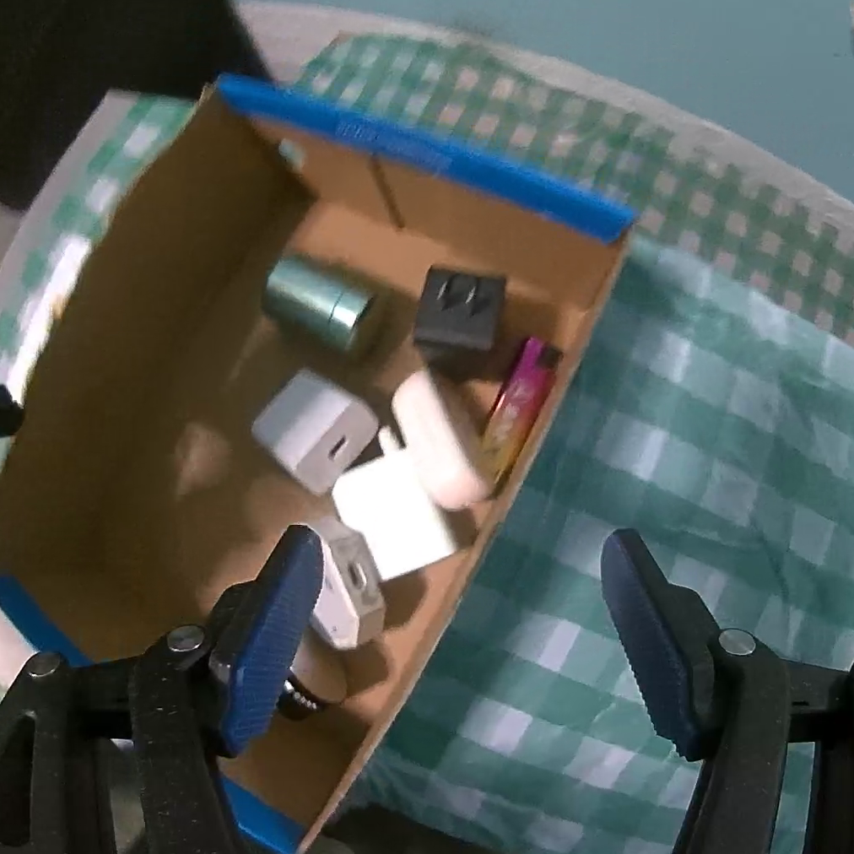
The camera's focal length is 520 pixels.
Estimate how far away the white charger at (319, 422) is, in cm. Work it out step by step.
Real size ≈ 4.8 cm
Endpoints: (281, 466), (346, 392)
Size in pixels = √((346 − 281)² + (466 − 392)²) = 98 px
Depth = focal length × real size / size in pixels = 520 × 4.8 / 98 = 25.5 cm
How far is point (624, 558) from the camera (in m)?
0.10
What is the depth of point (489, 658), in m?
0.27
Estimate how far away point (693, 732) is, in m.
0.06
